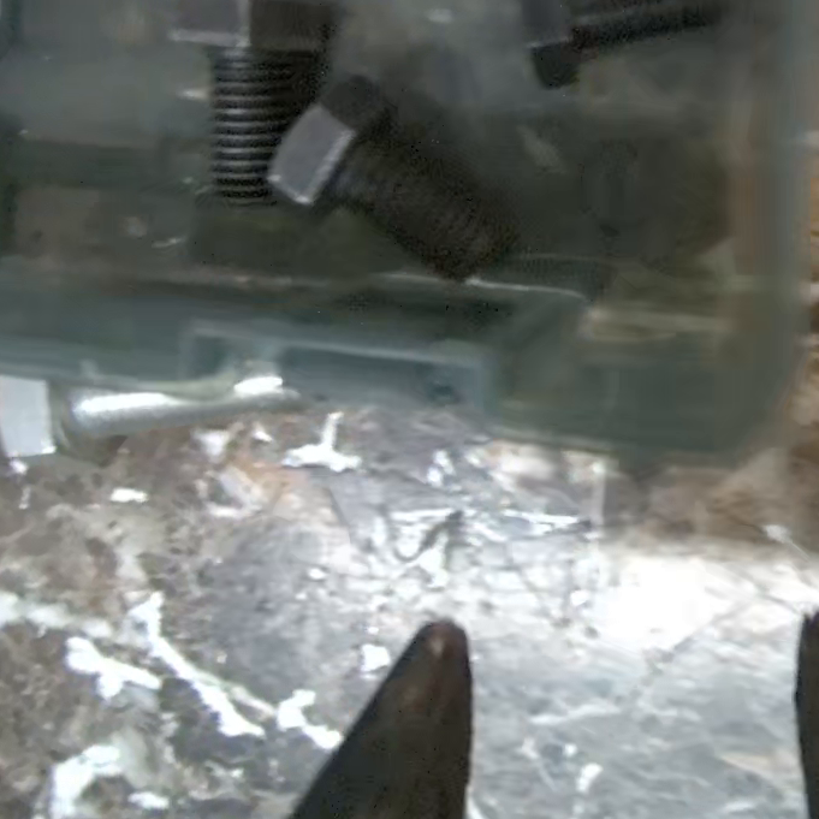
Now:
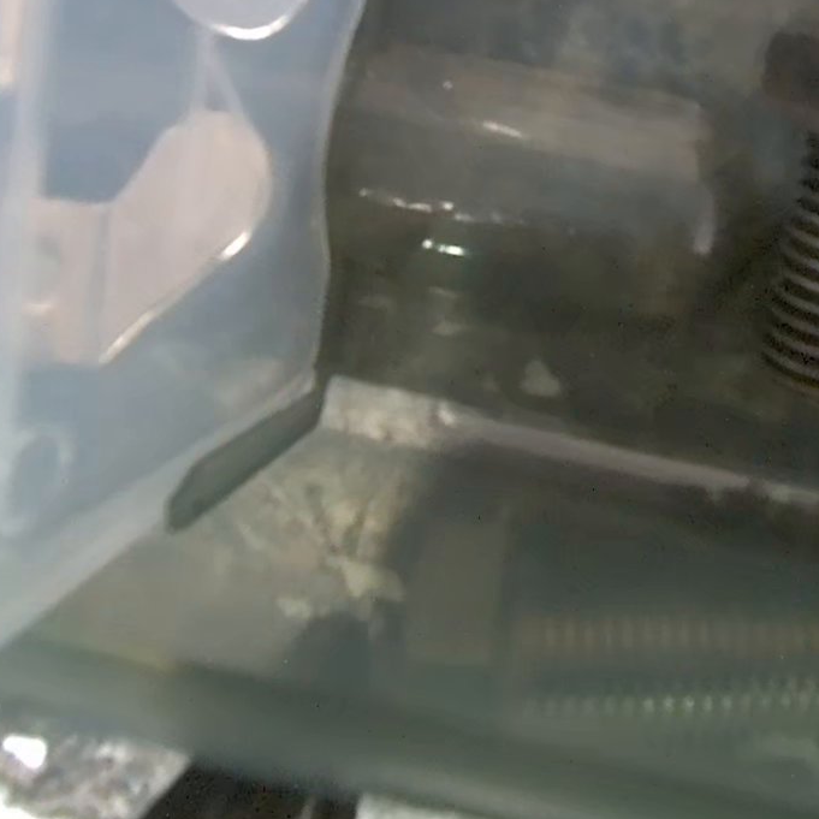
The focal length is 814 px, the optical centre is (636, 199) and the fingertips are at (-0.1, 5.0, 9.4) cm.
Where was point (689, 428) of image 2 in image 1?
[222, 244]
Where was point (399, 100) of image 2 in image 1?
[28, 69]
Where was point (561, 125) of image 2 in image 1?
[124, 69]
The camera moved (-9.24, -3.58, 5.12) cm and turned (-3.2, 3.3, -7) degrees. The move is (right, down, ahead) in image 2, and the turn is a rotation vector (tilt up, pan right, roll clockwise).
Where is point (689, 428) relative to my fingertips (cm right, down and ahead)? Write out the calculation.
In image 1: (222, 244)
Lens distortion: small
With the camera's turn undone = (222, 244) rotated by (3.2, -3.3, 7) degrees = (161, 144)
Disparity in x = 161 - 689 = -528 px
Pixels from centre = 161 - 636 = -475 px
Depth = (focal length * move right - pixels from centre * move ahead) / disparity = (814 * (-9.24) - (-475) * 5.12) / (-528) = (-7521.36 - (-2432)) / (-528) = -5089.36 / (-528) = 9.6 cm
Right of the camera ≈ 0.6 cm
Down from the camera ≈ 2.5 cm
Offset = (right, down, depth) - fingertips = (0.6, 2.5, 9.6) - (-0.1, 5.0, 9.4) = (0.7, -2.5, 0.2) cm
Is that point where the fingertips would close? no
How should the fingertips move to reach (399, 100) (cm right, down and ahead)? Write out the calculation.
In image 1: (28, 69)
Lens distortion: small
With the camera's turn undone = (28, 69) rotated by (3.2, -3.3, 7) degrees = (-32, -66)
Disparity in x = -32 - 399 = -431 px
Pixels from centre = -32 - 636 = -668 px
Depth = (focal length * move right - pixels from centre * move ahead) / disparity = (814 * (-9.24) - (-668) * 5.12) / (-431) = (-7521.36 - (-3420.16)) / (-431) = -4101.2 / (-431) = 9.5 cm
Right of the camera = (x - centre x) * depth / focal length = (399 - 636) * 9.5 / 814 = -2.8 cm
Down from the camera = (y - centre y) * depth / focal length = (100 - 199) * 9.5 / 814 = -1.2 cm
Offset = (right, down, depth) - fingertips = (-2.8, -1.2, 9.5) - (-0.1, 5.0, 9.4) = (-2.7, -6.2, 0.1) cm
Is that point where the fingertips would close? no
